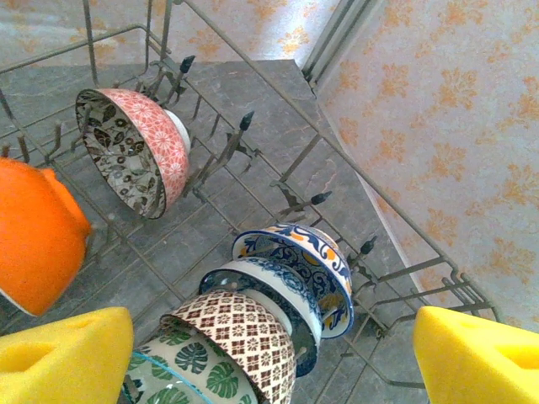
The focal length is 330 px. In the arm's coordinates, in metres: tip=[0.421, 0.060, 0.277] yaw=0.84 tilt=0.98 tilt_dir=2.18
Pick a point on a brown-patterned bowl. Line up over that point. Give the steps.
Brown-patterned bowl: at (234, 321)
Going straight down, the gripper lands at: (205, 350)
Gap right in the picture ≈ 0.015 m
Gap up in the picture ≈ 0.016 m
Picture right, in the arm's axes = (cos(yaw), sin(yaw)) = (cos(0.84), sin(0.84)) = (0.667, 0.745)
Picture up, in the arm's axes = (-sin(yaw), cos(yaw)) = (-0.745, 0.667)
Move = gap right · picture right + gap up · picture up = 0.015 · (0.667, 0.745) + 0.016 · (-0.745, 0.667) = (-0.002, 0.022) m
Goal = tip + move = (0.421, 0.060) + (-0.002, 0.022) = (0.419, 0.082) m
Distance to move = √((-0.002)² + 0.022²) = 0.022 m
Already lined up (within 0.02 m)? 0.022 ≥ 0.02, so no
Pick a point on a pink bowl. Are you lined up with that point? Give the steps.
Pink bowl: at (133, 142)
Going straight down, the gripper lands at: (205, 350)
Gap right in the picture ≈ -0.080 m
Gap up in the picture ≈ 0.186 m
Picture right, in the arm's axes = (cos(yaw), sin(yaw)) = (cos(0.84), sin(0.84)) = (0.667, 0.745)
Picture up, in the arm's axes = (-sin(yaw), cos(yaw)) = (-0.745, 0.667)
Move = gap right · picture right + gap up · picture up = -0.080 · (0.667, 0.745) + 0.186 · (-0.745, 0.667) = (-0.192, 0.064) m
Goal = tip + move = (0.421, 0.060) + (-0.192, 0.064) = (0.229, 0.124) m
Distance to move = √((-0.192)² + 0.064²) = 0.202 m
Lined up (within 0.02 m)? 0.202 ≥ 0.02, so no
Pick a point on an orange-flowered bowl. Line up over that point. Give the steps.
Orange-flowered bowl: at (44, 225)
Going straight down, the gripper lands at: (205, 350)
Gap right in the picture ≈ -0.105 m
Gap up in the picture ≈ 0.065 m
Picture right, in the arm's axes = (cos(yaw), sin(yaw)) = (cos(0.84), sin(0.84)) = (0.667, 0.745)
Picture up, in the arm's axes = (-sin(yaw), cos(yaw)) = (-0.745, 0.667)
Move = gap right · picture right + gap up · picture up = -0.105 · (0.667, 0.745) + 0.065 · (-0.745, 0.667) = (-0.118, -0.035) m
Goal = tip + move = (0.421, 0.060) + (-0.118, -0.035) = (0.303, 0.025) m
Distance to move = √((-0.118)² + (-0.035)²) = 0.123 m
Already lined up (within 0.02 m)? 0.123 ≥ 0.02, so no
